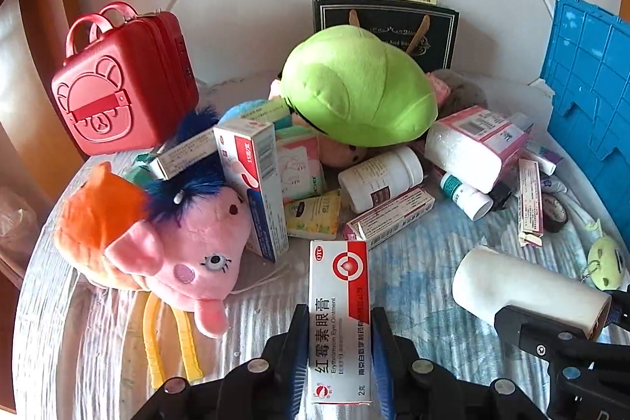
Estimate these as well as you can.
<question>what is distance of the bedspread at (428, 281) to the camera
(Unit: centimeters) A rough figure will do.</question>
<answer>I'd say 24 cm.</answer>
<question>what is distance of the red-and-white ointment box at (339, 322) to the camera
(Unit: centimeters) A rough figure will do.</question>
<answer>I'd say 11 cm.</answer>
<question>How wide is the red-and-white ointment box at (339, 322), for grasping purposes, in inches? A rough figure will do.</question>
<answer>1 in</answer>
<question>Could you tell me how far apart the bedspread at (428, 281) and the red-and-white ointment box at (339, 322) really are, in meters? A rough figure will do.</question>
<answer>I get 0.16 m.</answer>
